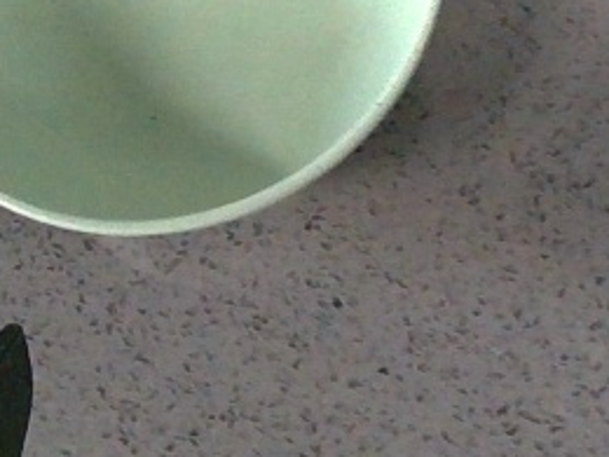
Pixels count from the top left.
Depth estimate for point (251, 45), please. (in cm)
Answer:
26.0 cm
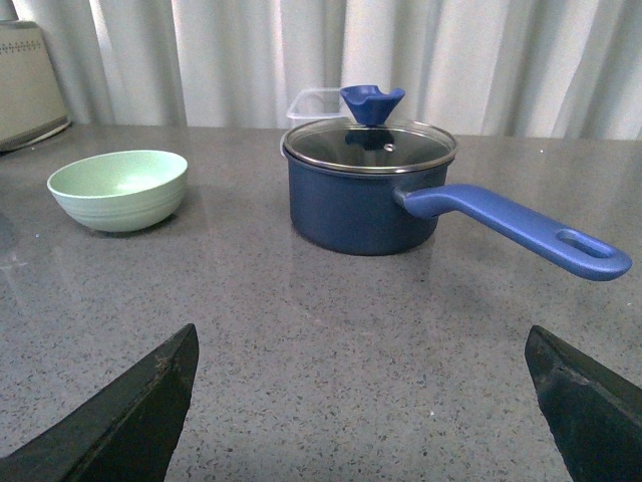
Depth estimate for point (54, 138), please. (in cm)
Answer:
74.5 cm
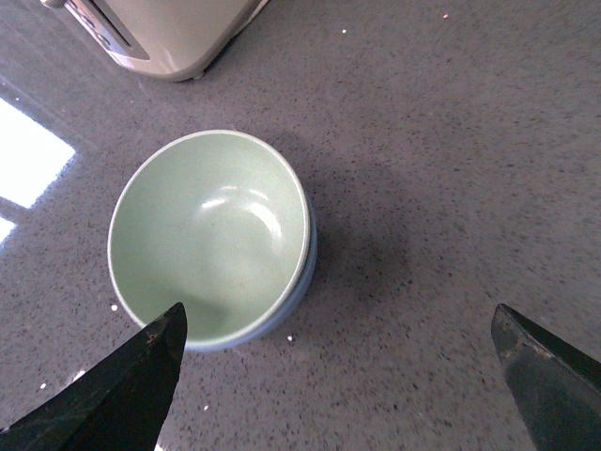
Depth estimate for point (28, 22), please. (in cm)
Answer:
61.1 cm
